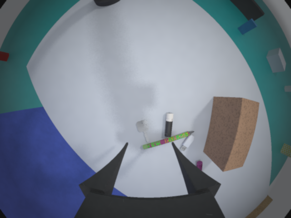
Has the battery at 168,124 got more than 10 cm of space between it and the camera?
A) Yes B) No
A) Yes
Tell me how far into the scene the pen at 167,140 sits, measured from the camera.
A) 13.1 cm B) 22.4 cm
B) 22.4 cm
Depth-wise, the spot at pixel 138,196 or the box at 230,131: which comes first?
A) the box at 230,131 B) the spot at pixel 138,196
A) the box at 230,131
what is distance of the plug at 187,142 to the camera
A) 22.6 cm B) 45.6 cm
A) 22.6 cm
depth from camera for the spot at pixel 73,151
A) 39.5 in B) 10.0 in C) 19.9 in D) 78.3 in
C) 19.9 in
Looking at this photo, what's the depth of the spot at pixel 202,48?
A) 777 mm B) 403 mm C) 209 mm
C) 209 mm
